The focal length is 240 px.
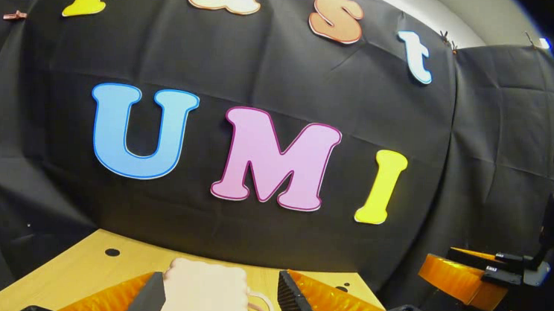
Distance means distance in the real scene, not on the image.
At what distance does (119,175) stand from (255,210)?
1.494ft

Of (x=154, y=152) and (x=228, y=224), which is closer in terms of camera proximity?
(x=154, y=152)

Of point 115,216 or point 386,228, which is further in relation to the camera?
point 386,228

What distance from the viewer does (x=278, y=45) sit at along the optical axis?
68.6 centimetres

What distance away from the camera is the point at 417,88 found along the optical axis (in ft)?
2.623

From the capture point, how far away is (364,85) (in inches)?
29.53

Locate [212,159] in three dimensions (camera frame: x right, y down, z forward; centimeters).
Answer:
(-18.8, 1.3, 67.9)

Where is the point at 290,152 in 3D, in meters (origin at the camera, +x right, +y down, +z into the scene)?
(0.040, -0.012, 0.715)

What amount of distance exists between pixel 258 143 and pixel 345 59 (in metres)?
0.444

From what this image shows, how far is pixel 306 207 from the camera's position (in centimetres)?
74.5

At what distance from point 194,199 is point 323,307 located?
2.155ft

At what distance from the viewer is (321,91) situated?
0.725m

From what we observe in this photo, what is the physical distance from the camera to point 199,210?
703 mm

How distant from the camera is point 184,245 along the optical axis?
0.756m

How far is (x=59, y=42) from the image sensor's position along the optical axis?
480 mm

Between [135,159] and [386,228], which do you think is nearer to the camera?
[135,159]

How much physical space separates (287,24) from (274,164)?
0.523m

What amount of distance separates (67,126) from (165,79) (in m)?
0.388

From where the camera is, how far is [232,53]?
0.658 meters

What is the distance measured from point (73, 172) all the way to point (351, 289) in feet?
3.773

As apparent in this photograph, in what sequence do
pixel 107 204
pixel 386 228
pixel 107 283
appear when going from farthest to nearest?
pixel 386 228 > pixel 107 204 > pixel 107 283

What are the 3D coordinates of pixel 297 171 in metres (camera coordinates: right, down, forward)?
(0.064, 0.055, 0.725)

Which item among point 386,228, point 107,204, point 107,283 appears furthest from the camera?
point 386,228
